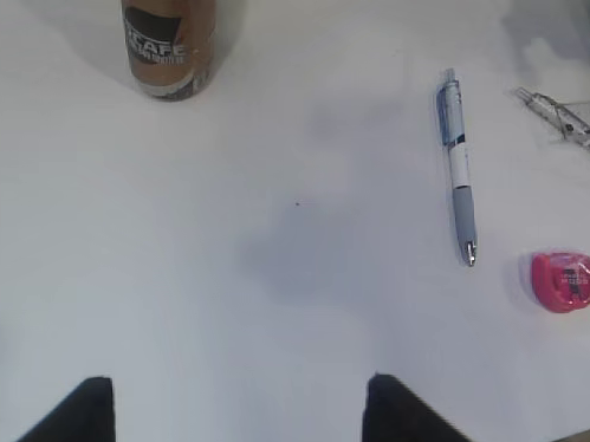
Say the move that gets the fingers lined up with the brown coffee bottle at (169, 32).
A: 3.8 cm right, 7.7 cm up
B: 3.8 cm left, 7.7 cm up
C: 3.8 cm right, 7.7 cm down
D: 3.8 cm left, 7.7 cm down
B
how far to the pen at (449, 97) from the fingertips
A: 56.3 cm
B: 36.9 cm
B
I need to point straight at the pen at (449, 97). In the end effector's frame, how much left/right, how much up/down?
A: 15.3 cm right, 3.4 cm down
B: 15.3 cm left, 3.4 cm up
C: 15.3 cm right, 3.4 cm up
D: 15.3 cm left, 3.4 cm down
C
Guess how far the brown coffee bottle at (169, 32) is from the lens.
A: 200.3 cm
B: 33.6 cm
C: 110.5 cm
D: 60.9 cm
B
